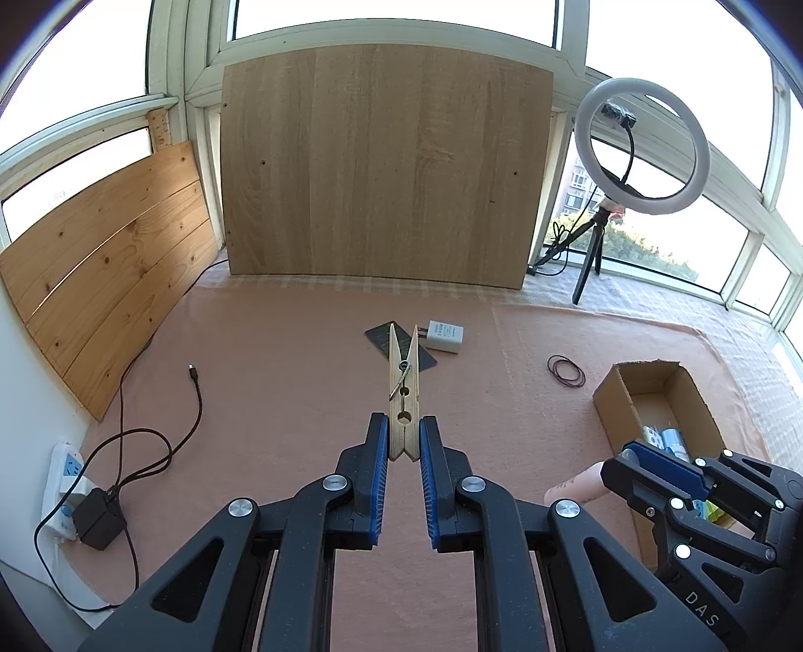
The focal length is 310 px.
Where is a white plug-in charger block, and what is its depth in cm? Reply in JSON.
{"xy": [441, 336], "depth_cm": 39.8}
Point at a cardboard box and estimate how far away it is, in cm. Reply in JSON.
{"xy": [656, 392], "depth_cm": 36.0}
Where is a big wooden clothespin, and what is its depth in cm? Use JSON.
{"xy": [402, 413], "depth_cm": 12.1}
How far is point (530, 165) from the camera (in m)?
0.413
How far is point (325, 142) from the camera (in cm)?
40.2
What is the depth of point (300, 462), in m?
0.285
